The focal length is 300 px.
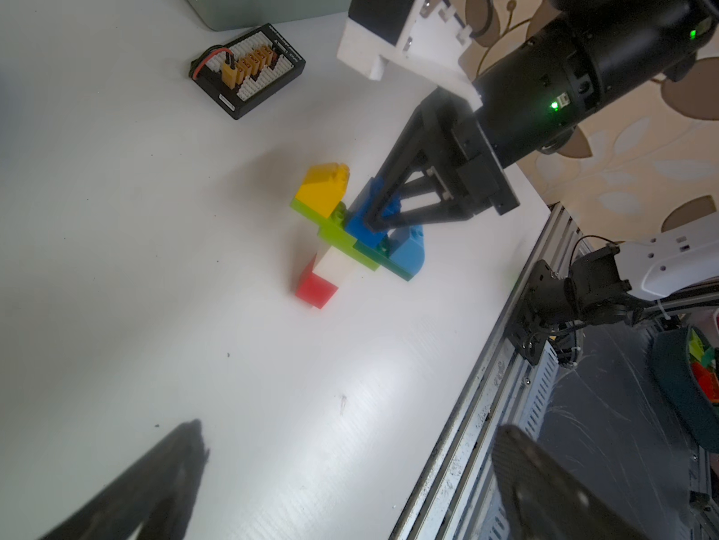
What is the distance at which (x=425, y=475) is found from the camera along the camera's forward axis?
0.34 metres

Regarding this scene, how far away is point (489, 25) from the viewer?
24.34 inches

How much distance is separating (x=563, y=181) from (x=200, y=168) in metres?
0.73

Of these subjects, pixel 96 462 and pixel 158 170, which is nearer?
pixel 96 462

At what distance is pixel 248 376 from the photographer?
0.27 meters

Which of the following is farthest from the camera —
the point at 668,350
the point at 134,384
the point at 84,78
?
the point at 668,350

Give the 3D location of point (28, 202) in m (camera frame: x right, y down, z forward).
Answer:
(-0.264, -0.050, 0.229)

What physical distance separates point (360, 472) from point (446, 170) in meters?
0.27

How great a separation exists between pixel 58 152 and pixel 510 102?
1.170 ft

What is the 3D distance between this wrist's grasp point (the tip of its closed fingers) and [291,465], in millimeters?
216

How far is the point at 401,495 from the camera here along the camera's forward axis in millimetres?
314

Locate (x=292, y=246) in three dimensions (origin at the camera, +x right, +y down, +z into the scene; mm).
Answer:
(-76, -24, 334)

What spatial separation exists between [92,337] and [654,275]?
1.870 ft

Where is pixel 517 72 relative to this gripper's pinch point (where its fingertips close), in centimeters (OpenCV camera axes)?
(9.6, -15.9, 8.5)

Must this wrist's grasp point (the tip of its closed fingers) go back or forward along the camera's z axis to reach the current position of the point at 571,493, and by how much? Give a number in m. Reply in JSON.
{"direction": "back", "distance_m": 0.028}

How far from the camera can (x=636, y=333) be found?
2.250 feet

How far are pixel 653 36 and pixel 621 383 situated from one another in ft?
2.06

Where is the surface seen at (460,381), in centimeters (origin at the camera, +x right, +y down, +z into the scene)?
(13.1, 13.6, 39.9)

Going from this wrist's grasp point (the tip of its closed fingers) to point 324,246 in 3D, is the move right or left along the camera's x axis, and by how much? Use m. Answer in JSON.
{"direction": "left", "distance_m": 0.031}

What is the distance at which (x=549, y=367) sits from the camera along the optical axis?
49.4cm

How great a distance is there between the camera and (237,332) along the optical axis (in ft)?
0.92

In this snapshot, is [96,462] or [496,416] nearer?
[96,462]

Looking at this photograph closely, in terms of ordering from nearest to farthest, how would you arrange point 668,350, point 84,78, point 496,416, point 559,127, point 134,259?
point 559,127 < point 134,259 < point 84,78 < point 496,416 < point 668,350

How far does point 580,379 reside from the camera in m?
0.53

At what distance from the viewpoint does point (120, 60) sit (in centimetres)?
29.9

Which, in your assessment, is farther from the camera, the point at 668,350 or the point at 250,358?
the point at 668,350
